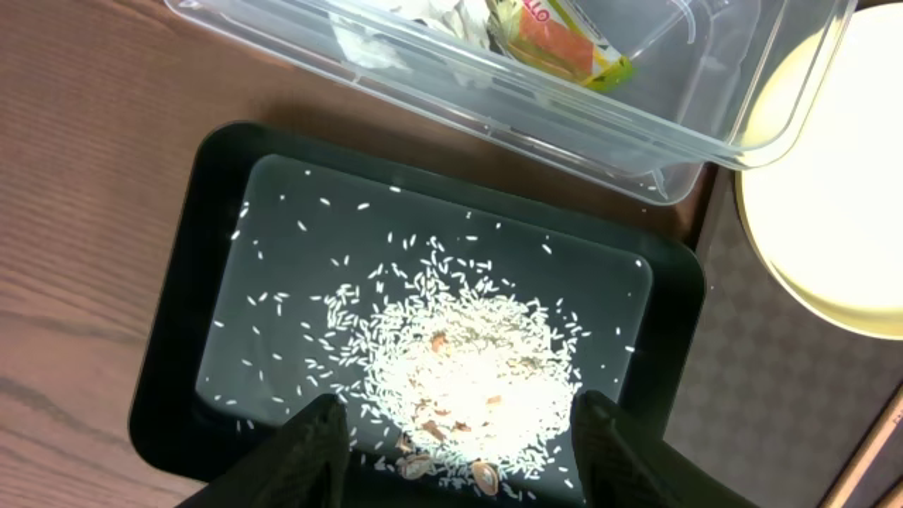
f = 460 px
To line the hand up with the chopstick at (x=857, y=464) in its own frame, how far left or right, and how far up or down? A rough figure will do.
Right: 243 mm and down: 162 mm
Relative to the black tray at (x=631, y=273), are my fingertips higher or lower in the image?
Lower
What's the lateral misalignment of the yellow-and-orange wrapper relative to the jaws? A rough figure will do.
Right: 51 mm
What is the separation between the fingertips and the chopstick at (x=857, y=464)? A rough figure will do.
Approximately 316 mm
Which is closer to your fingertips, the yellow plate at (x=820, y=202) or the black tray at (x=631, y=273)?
The black tray
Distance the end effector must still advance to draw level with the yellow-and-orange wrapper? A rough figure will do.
Approximately 209 mm
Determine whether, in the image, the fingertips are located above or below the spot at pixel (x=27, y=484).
Above
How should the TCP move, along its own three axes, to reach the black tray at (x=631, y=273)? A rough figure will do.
Right: 105 mm, down: 57 mm and forward: 169 mm
